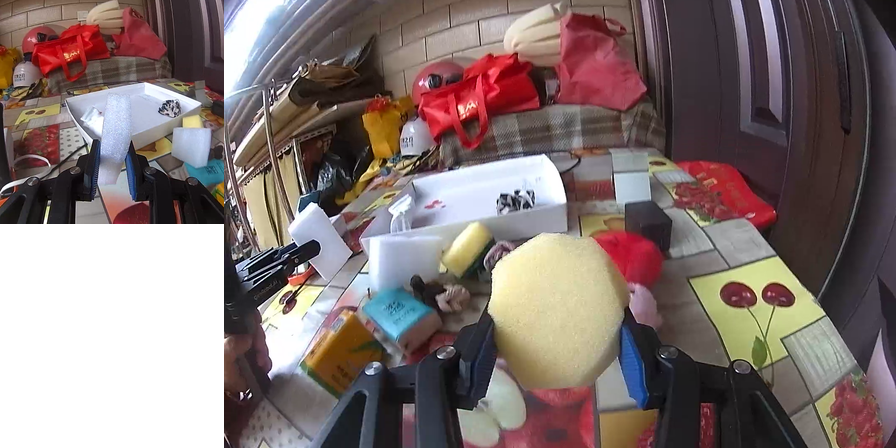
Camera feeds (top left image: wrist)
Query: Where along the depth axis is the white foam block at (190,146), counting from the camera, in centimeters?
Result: Around 16.2 centimeters.
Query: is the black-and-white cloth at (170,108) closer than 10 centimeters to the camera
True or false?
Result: False.
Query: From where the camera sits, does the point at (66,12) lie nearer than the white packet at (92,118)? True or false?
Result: False.
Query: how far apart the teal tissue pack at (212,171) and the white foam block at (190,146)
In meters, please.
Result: Around 0.051 meters.
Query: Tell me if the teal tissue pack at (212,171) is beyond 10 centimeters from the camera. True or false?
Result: True.
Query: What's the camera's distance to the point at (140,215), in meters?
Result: Around 0.134 meters.
